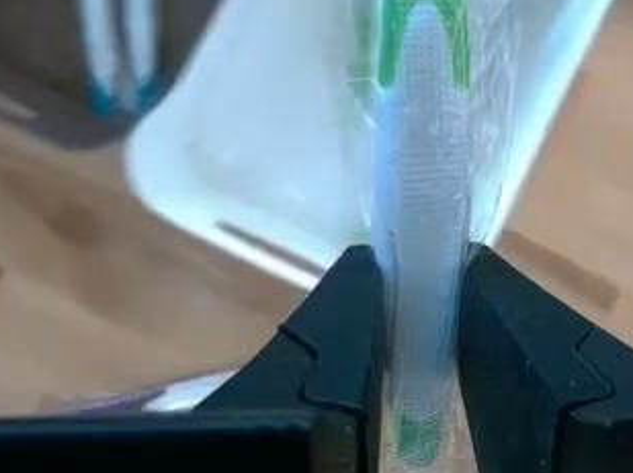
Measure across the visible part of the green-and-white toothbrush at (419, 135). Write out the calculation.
Actual span: about 1.4 cm
Opposite edges: (378, 135), (469, 136)
Span in the image = sqrt((469 - 378)^2 + (136 - 135)^2) = 91 px
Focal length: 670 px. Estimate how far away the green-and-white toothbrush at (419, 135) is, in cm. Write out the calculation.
Depth = focal length * actual span / span in the image = 670 * 1.4 / 91 = 10.3 cm
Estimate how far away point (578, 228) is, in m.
0.342
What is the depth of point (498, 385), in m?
0.080
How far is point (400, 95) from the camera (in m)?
0.100
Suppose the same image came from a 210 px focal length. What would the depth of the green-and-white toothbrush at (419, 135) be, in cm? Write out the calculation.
Depth = focal length * actual span / span in the image = 210 * 1.4 / 91 = 3.2 cm
